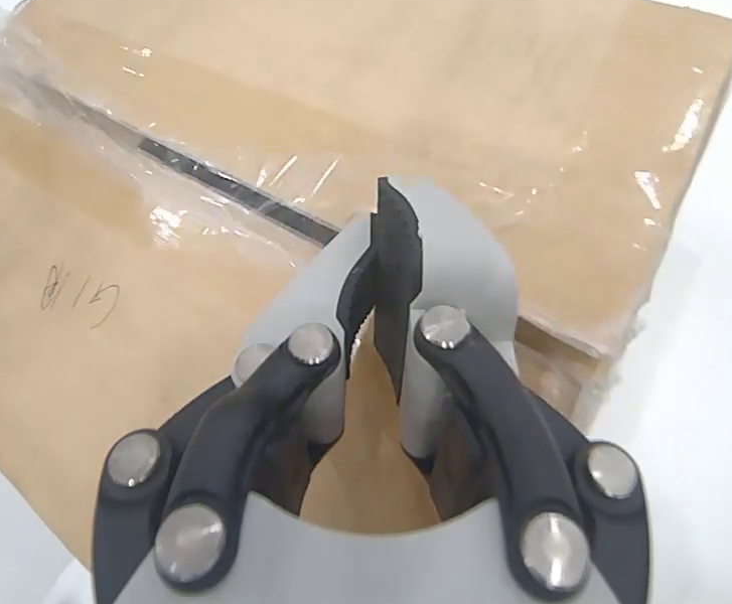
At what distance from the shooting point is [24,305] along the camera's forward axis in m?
0.18

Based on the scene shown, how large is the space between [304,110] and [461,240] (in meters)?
0.09

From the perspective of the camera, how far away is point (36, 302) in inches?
7.00

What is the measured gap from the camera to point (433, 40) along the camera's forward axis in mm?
156

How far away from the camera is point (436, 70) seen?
0.15 metres

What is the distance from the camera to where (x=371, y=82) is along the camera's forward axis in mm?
159

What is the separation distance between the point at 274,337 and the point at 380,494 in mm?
62

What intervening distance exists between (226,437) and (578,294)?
92mm

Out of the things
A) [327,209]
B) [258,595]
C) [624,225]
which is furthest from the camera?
[327,209]

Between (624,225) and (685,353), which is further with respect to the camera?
(685,353)

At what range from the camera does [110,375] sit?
0.537 ft

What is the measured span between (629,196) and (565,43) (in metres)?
0.06

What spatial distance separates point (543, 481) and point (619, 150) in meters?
0.10

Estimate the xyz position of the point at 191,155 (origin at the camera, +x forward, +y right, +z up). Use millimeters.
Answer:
(172, -65, 53)

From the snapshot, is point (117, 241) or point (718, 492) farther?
point (718, 492)

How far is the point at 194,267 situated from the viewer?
165 mm

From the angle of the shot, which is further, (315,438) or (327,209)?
(327,209)

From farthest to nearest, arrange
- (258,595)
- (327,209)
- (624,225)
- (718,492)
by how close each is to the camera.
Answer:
(718,492) > (327,209) > (624,225) > (258,595)

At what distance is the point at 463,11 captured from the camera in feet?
0.51

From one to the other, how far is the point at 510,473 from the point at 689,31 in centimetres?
14.8

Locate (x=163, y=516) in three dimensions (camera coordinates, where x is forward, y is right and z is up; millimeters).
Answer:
(67, -26, -28)

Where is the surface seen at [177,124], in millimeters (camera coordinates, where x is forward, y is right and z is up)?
(177, -73, 66)

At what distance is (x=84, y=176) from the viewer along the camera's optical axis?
18.5 cm
